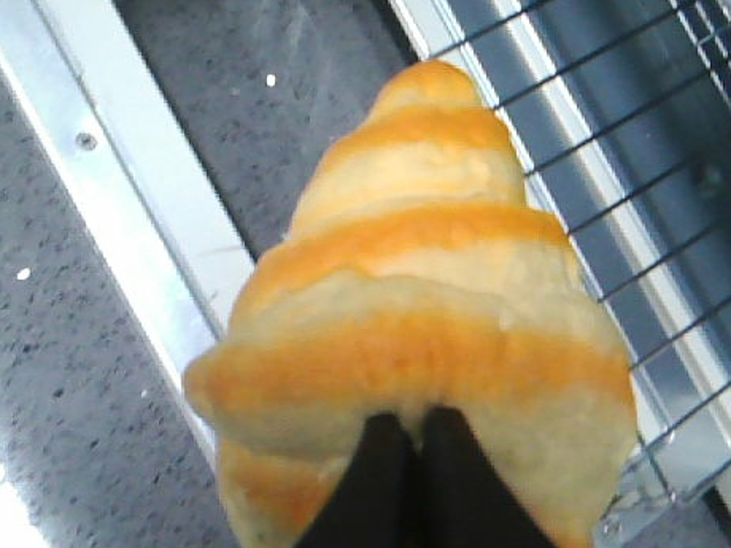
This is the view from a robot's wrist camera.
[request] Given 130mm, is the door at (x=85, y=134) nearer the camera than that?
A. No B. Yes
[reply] A.
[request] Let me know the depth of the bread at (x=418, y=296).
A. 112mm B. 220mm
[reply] A.
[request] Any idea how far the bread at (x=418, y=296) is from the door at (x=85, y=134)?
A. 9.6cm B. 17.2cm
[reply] B.
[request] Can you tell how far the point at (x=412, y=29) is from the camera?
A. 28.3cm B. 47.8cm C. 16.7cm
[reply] A.
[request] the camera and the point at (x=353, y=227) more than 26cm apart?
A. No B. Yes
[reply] A.
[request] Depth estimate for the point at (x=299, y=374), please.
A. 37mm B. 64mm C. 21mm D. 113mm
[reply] D.
